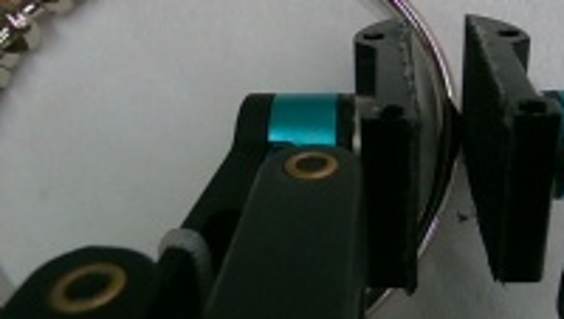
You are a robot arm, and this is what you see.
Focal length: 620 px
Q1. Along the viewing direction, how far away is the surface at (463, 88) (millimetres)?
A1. 96 millimetres

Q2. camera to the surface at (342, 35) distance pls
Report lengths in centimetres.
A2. 12 centimetres

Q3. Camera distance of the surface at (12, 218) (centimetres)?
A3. 11 centimetres

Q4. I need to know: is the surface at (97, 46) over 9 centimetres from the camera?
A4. Yes

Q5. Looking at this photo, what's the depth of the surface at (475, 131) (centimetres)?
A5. 9 centimetres

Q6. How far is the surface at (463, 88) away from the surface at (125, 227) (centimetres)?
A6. 6 centimetres

